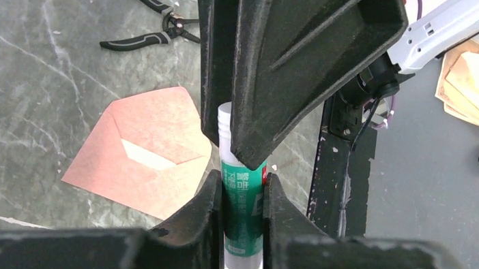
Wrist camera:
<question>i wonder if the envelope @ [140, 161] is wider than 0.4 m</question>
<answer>no</answer>
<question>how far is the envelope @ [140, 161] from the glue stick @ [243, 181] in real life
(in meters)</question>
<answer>0.344</answer>
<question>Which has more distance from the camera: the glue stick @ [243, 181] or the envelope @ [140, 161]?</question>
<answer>envelope</answer>
